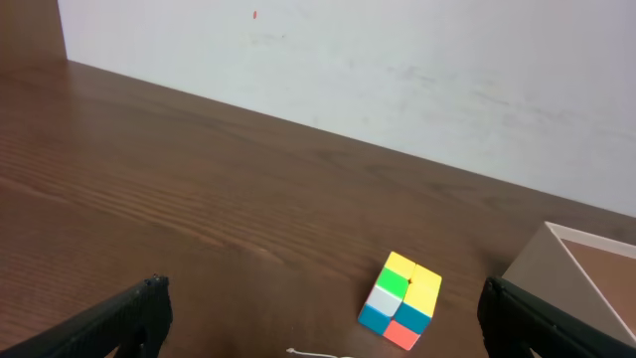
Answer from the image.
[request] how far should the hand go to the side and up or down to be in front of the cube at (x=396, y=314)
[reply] right by 62 millimeters / down by 141 millimeters
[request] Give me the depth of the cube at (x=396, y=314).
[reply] 261 millimeters
